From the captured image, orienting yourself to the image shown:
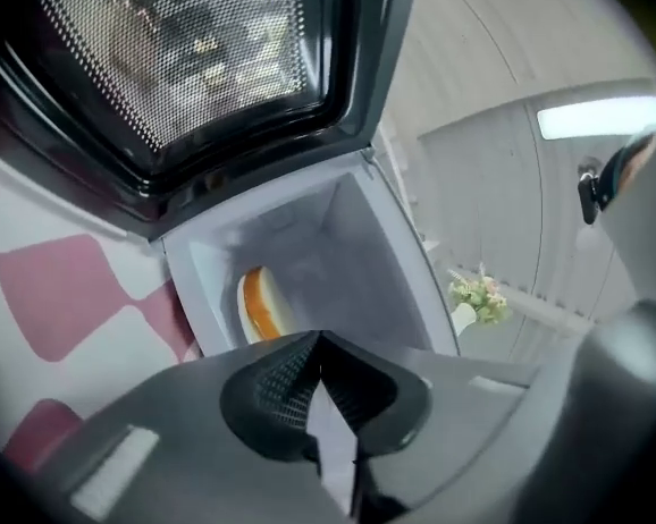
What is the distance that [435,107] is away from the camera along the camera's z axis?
4.155ft

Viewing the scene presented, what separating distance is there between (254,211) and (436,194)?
8.151 ft

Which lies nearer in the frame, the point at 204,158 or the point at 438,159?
the point at 204,158

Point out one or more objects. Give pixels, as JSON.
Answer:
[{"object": "open door", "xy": [188, 65]}]

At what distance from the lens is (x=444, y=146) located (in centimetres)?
153.3

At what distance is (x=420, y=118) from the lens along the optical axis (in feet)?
5.01

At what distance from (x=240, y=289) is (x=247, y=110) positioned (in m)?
0.16

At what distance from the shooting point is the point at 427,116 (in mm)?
1410

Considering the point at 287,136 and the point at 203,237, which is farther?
the point at 203,237

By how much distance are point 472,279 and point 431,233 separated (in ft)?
7.07

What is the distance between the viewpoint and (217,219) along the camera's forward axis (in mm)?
134

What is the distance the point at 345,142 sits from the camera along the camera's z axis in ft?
0.43

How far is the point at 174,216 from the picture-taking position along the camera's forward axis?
108 mm

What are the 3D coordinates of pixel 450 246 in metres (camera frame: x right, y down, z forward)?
(1.767, -0.200, 2.182)

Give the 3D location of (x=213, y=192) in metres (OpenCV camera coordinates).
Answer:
(-0.089, -0.054, 0.113)

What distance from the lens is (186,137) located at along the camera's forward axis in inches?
2.94

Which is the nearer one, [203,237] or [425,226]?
[203,237]

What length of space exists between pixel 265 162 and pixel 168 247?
0.393ft
